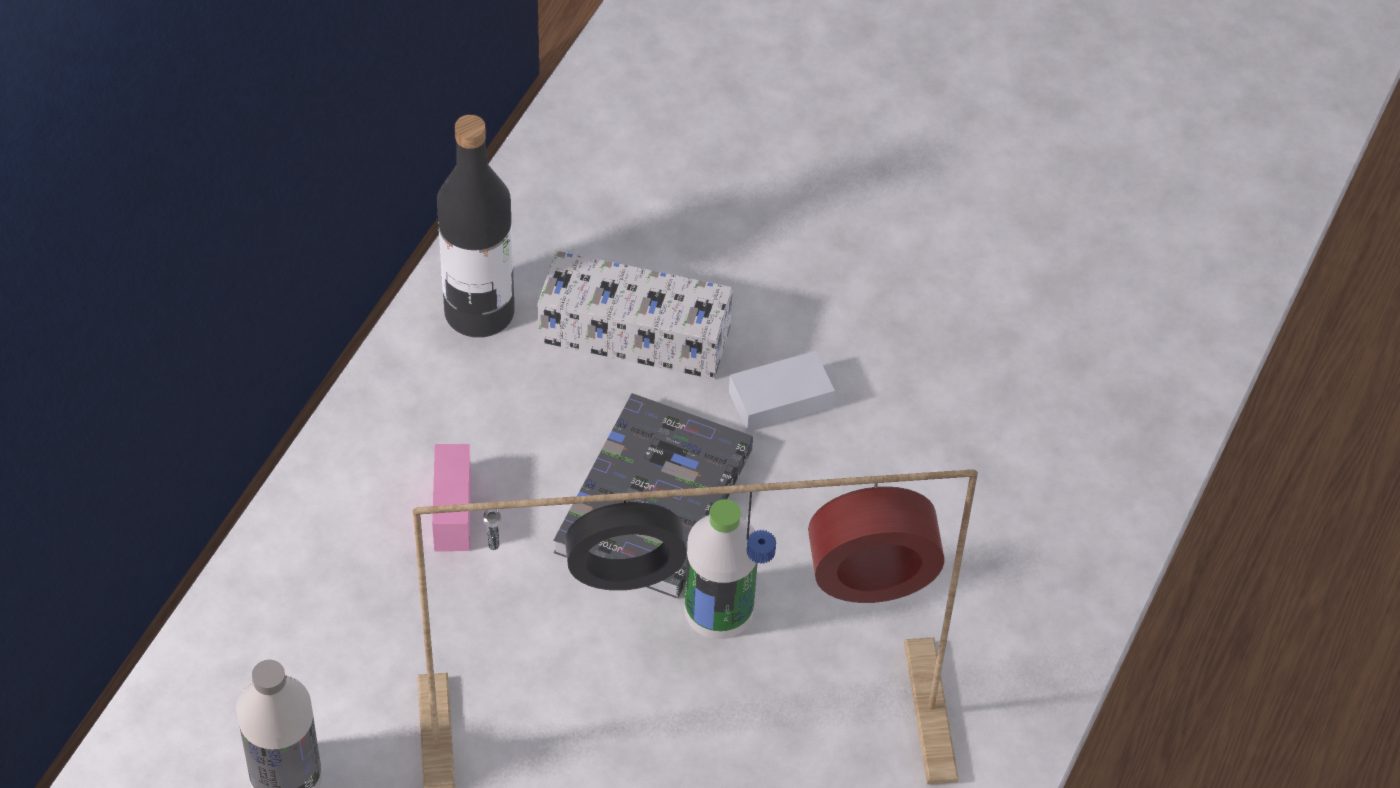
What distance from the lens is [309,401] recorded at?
411.0cm

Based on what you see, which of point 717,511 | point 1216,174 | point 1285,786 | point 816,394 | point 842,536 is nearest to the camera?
point 842,536

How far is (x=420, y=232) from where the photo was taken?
13.989ft

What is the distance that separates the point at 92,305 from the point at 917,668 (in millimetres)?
1058

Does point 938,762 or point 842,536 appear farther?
point 938,762

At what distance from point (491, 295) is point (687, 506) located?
1.036 ft

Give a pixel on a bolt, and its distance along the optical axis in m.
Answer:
(492,527), 2.583 m

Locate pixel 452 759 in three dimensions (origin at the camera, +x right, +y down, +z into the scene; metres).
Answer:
(-0.240, 0.354, 2.895)

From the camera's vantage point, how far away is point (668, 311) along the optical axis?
3147mm

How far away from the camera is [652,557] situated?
265.8 centimetres

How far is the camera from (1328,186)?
3.365 metres

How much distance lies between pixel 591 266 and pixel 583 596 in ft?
1.231

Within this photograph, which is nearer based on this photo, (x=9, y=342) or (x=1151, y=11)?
(x=9, y=342)

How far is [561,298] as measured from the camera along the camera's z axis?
3.153m

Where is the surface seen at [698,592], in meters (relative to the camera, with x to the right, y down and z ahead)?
(-0.001, 0.195, 2.940)

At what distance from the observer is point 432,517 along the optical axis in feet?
9.876

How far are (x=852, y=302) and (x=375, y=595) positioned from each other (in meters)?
0.624

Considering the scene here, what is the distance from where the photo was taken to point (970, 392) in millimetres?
3183
